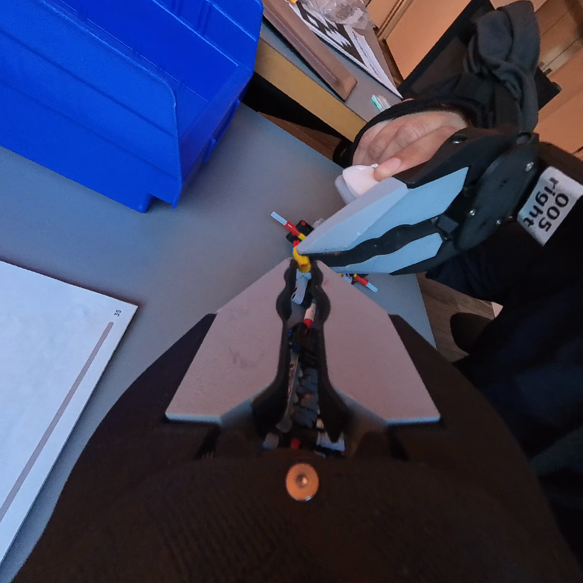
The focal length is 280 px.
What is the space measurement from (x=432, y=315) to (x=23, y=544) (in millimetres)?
1926

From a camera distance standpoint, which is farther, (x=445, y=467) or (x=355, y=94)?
(x=355, y=94)

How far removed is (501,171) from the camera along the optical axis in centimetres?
15.2

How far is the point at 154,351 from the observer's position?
0.540ft

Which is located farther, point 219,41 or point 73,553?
point 219,41

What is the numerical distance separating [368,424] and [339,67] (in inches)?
18.34

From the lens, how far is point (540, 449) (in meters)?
0.236

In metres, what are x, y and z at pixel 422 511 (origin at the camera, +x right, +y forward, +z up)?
(0.022, 0.045, -0.037)

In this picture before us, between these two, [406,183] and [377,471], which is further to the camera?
[406,183]

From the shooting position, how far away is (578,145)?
3.262 meters

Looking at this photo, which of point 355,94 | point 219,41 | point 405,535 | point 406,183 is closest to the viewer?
point 405,535

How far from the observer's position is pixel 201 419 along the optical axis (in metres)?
0.065

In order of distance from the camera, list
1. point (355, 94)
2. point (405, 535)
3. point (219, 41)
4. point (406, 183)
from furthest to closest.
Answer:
1. point (355, 94)
2. point (219, 41)
3. point (406, 183)
4. point (405, 535)

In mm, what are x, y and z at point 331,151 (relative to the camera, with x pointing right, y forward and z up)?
(64, 426, 218)

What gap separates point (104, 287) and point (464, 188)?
21.8cm

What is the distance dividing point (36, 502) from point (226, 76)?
35.0cm

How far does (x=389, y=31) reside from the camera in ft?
14.773

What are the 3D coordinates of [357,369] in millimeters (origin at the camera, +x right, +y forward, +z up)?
(18, 75, -21)

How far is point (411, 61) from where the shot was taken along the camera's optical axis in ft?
13.177

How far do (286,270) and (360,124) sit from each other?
33.6cm

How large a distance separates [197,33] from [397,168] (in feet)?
0.825

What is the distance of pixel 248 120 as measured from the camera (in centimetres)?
33.6

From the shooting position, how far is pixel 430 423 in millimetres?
62
